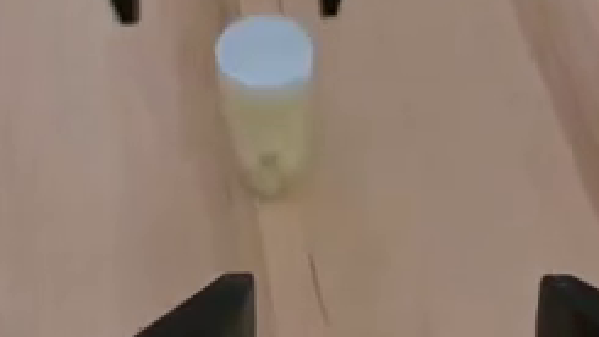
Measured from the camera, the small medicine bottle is 0.224 meters away.
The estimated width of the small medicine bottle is 0.024 meters.
